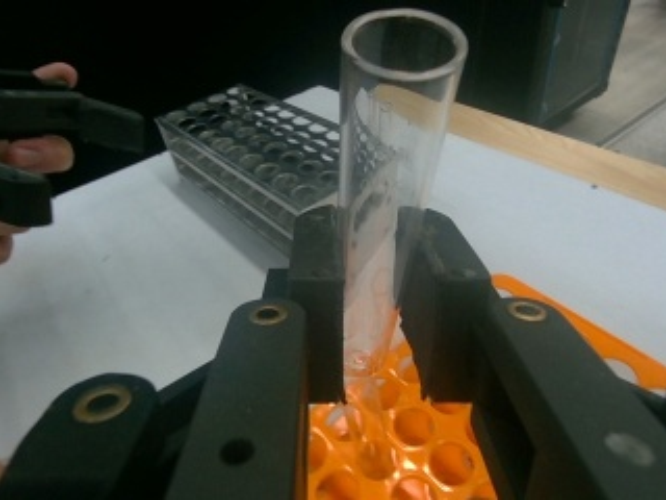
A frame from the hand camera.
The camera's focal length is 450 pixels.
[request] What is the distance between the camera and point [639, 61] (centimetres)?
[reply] 224.8 cm
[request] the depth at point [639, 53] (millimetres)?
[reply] 2337 mm
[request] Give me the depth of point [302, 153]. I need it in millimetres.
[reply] 354 mm
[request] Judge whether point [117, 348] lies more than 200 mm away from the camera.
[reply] yes
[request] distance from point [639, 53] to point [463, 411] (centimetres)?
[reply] 285.6 cm
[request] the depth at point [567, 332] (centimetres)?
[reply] 6.9 cm
